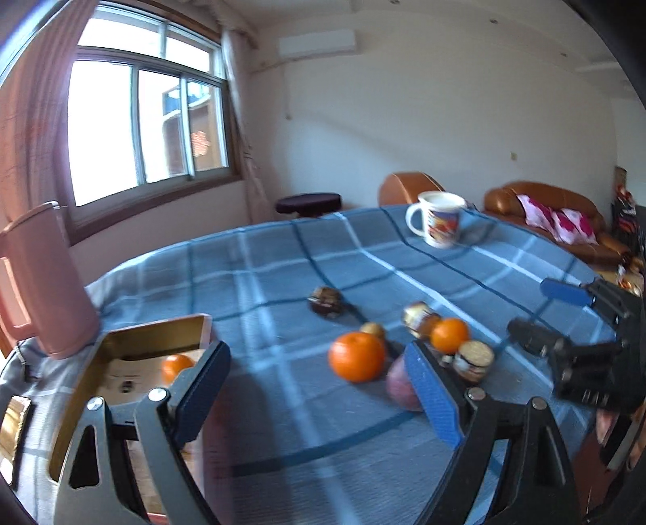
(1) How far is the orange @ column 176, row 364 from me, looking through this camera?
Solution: The depth of the orange @ column 176, row 364 is 0.185 meters.
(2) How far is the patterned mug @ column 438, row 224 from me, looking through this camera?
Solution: The depth of the patterned mug @ column 438, row 224 is 0.433 meters.
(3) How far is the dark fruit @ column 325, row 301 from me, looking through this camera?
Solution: The depth of the dark fruit @ column 325, row 301 is 0.286 meters.
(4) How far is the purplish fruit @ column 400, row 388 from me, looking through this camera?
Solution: The depth of the purplish fruit @ column 400, row 388 is 0.157 meters.
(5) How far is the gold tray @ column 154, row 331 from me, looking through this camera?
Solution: The depth of the gold tray @ column 154, row 331 is 0.224 meters.
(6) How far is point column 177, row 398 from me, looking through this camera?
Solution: The depth of point column 177, row 398 is 0.069 meters.
